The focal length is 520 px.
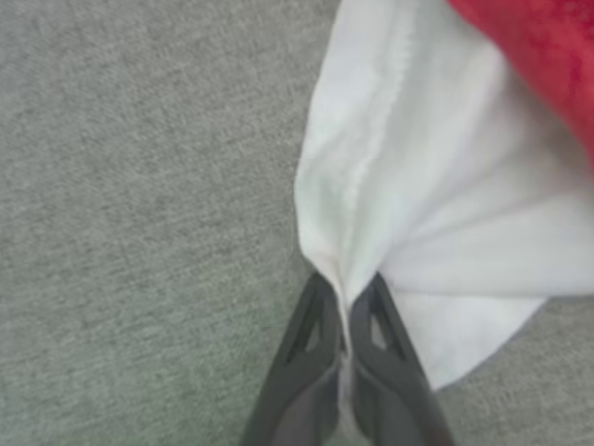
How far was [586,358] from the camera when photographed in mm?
92

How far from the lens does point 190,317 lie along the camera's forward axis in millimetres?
98

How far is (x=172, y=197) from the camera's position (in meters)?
0.10

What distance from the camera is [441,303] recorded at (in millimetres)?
96

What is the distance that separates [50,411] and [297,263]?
0.06m

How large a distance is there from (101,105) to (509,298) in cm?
8.8

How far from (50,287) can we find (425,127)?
0.255ft

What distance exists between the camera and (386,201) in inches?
3.65

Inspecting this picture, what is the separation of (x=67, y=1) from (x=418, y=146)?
2.98 inches

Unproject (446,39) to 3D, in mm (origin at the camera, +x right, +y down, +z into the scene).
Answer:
(28, -34, 95)

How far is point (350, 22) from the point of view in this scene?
0.325 feet

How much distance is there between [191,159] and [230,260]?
2.1 cm

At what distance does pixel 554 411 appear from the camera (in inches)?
3.60

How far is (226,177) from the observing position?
10.0 centimetres

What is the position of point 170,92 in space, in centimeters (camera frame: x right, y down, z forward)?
(-2.4, -2.5, 10.3)

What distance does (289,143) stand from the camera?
9.9cm

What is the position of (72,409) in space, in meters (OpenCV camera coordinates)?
(-0.044, 0.036, 0.099)
